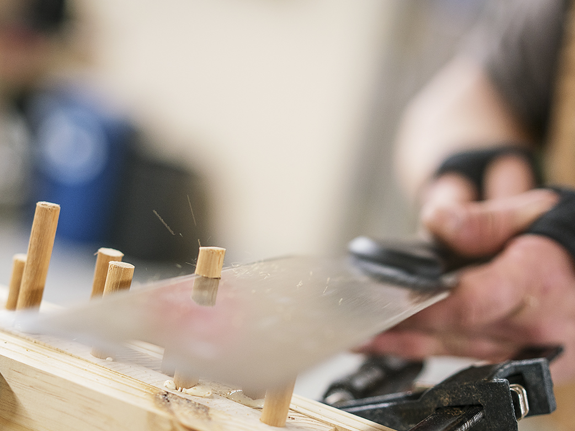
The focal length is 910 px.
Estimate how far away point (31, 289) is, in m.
0.514
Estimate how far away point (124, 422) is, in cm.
44.3
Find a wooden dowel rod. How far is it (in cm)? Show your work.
Pixel: (202, 296)
Edges: (182, 388), (212, 246)
Size in pixels = √((212 − 182)² + (388 − 246)²) = 145 px
True size ≈ 7.7 cm
Depth = focal length × true size / size in pixels = 910 × 7.7 / 145 = 48.3 cm
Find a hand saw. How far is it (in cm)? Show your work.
Pixel: (265, 313)
Edges: (26, 330), (453, 283)
Size in pixels = √((453 − 26)² + (330 − 283)²) = 430 px
True size ≈ 21.3 cm
Depth = focal length × true size / size in pixels = 910 × 21.3 / 430 = 45.1 cm
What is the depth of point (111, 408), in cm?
44.5
